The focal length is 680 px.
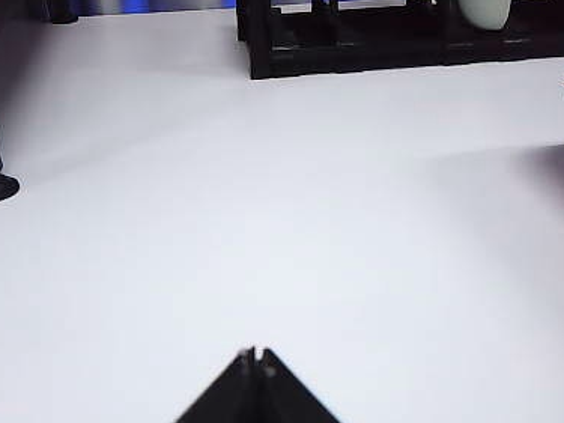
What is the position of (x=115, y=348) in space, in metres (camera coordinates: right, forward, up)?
(-0.071, 0.287, -0.059)

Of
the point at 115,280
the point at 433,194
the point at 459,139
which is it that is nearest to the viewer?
the point at 115,280

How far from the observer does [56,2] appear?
0.706 metres

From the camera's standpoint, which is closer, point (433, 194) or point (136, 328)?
point (136, 328)

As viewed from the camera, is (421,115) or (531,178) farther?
(421,115)

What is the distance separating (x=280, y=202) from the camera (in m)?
0.393

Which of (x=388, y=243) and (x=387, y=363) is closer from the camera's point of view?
(x=387, y=363)

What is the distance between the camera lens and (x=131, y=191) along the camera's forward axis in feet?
1.324

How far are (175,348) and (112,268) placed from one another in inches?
2.75

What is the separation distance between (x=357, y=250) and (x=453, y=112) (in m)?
0.195

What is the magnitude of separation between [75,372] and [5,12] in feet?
0.893

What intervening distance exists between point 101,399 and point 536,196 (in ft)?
0.871

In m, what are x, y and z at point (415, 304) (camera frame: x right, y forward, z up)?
(0.061, 0.312, -0.043)

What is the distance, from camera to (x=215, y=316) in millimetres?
305

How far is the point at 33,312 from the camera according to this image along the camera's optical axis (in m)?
0.308

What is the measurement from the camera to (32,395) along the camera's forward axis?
0.870ft

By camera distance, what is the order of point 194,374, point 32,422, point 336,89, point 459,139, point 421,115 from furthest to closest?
point 336,89 > point 421,115 > point 459,139 > point 194,374 > point 32,422

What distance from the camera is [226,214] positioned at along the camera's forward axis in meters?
0.381

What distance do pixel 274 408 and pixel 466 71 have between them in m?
0.513

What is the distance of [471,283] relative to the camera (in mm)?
326

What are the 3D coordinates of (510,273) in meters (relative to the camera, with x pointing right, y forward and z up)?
(0.110, 0.333, -0.030)

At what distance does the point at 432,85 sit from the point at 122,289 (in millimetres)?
327

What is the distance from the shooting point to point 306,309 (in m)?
0.310
